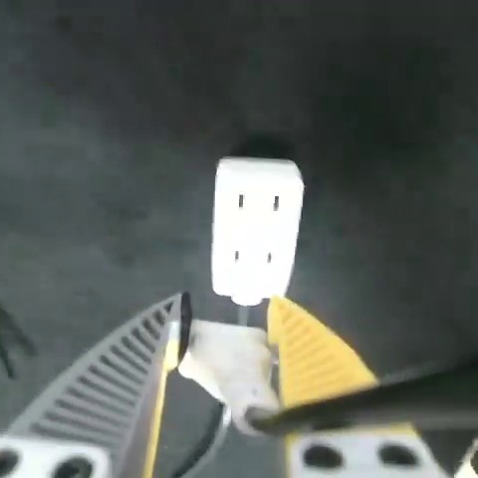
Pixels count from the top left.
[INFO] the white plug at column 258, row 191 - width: 1 inch
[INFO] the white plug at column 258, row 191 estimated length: 2 inches
